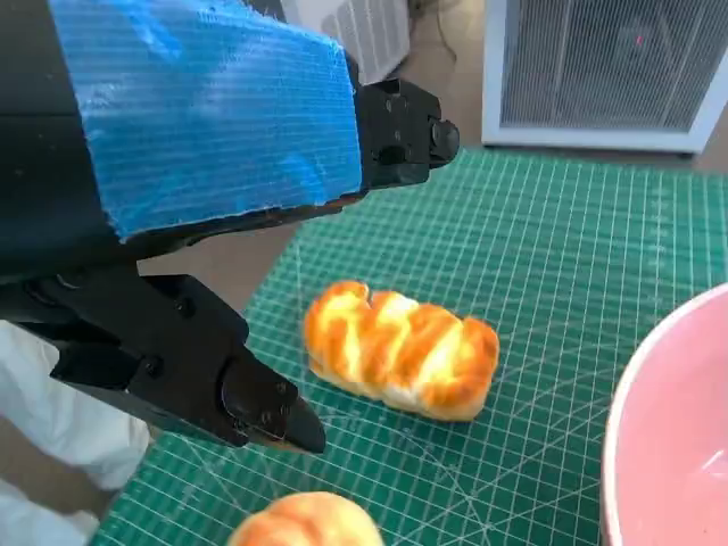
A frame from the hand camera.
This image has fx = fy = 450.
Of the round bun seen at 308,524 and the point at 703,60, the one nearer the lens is the round bun seen at 308,524.
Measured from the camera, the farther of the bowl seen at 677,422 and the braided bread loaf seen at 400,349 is the braided bread loaf.
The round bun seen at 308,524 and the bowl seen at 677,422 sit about 16 centimetres from each other.
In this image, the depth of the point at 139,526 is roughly 24 centimetres.
